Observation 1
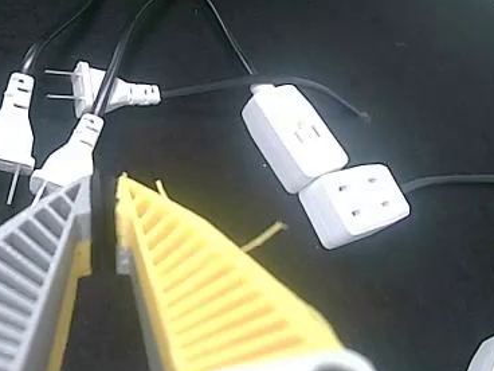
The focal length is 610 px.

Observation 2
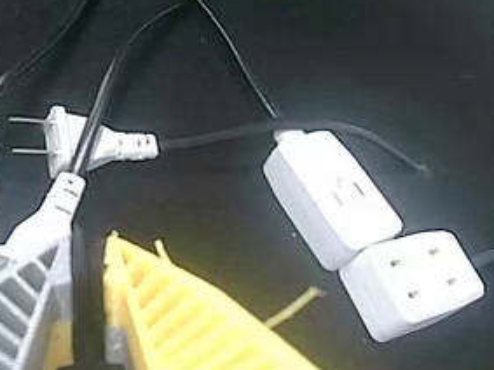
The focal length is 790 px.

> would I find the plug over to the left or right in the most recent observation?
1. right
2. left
1
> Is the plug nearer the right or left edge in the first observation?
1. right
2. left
1
